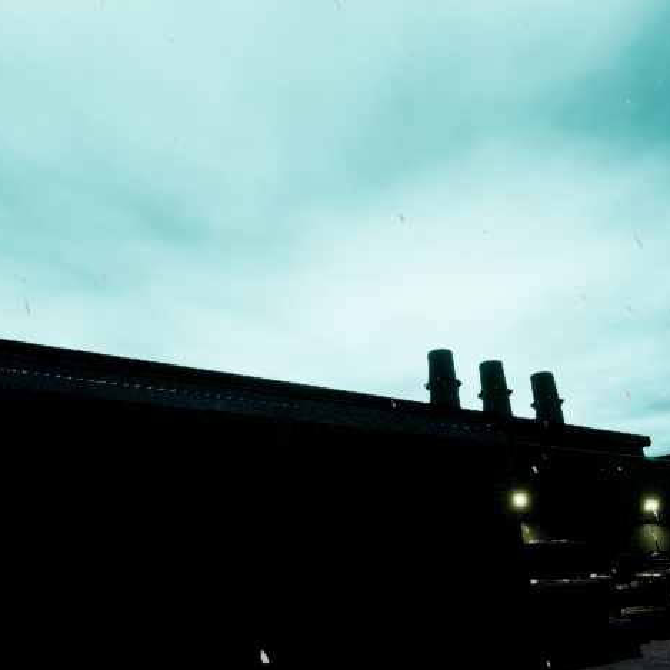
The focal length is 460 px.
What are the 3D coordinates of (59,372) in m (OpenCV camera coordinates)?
(-1.88, 0.29, 3.18)

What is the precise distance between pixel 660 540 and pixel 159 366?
2285 centimetres

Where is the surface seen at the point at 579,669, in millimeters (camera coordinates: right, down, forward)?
(5625, 7837, 9623)

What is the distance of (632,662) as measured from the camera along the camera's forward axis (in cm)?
1004

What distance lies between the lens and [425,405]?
82.3ft

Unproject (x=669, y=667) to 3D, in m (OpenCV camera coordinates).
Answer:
(7.60, 7.68, 9.38)

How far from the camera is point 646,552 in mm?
17669

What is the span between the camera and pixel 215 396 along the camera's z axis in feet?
11.5

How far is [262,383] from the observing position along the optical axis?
70.3 feet

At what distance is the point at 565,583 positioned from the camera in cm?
1057

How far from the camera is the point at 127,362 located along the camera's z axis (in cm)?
1928

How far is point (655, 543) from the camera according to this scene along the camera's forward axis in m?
18.1

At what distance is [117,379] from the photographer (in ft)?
10.9
